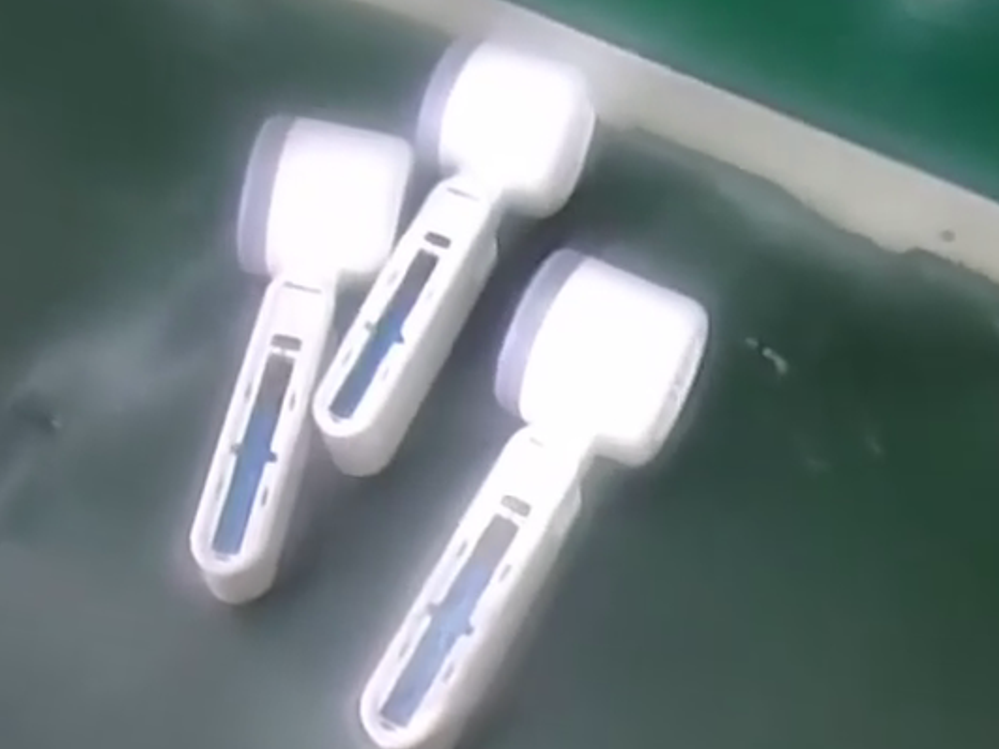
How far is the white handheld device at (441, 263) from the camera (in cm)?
44.2
